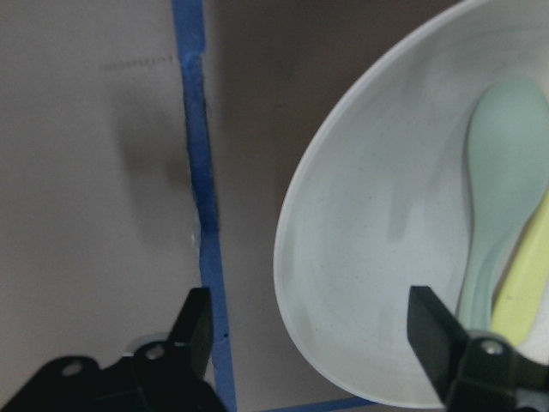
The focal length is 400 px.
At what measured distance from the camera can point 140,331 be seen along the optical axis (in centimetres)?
19.2

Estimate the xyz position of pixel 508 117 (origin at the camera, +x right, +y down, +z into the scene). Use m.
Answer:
(0.091, -0.035, 0.161)

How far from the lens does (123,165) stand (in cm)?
15.4

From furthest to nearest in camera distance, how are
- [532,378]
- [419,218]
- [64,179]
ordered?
[419,218], [64,179], [532,378]

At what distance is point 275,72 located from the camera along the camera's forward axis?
0.482 feet

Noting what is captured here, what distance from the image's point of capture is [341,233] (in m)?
0.179

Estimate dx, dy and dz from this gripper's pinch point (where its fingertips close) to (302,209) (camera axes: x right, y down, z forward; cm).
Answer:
(-0.3, -3.7, -0.6)

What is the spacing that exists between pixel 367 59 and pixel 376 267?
0.313 feet

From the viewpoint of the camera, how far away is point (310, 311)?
0.175 m

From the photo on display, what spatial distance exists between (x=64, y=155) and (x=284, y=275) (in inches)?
3.70

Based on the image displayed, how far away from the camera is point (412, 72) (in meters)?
0.154

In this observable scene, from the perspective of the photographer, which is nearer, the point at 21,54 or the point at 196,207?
the point at 21,54

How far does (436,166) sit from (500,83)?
4.0cm

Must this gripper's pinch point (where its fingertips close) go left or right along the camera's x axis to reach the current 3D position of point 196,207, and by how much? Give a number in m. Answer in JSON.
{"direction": "left", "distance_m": 0.047}

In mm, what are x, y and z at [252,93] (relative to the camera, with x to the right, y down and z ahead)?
(-11, -41, 149)

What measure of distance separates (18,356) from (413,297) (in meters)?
0.181

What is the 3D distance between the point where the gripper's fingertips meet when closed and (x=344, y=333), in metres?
0.044

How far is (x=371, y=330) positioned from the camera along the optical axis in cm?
20.1

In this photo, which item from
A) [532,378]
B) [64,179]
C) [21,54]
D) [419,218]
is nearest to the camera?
[532,378]

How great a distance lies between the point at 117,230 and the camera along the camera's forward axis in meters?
0.166

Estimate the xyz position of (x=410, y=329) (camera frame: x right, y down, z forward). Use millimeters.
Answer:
(49, 47, 153)

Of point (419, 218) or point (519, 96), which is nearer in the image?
point (519, 96)

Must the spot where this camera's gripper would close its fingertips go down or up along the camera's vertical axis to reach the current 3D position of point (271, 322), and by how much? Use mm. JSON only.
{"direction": "down", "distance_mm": 21}

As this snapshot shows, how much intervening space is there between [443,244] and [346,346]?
67 millimetres

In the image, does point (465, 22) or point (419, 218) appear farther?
point (419, 218)

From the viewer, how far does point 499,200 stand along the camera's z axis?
171 millimetres

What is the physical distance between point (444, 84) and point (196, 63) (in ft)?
0.314
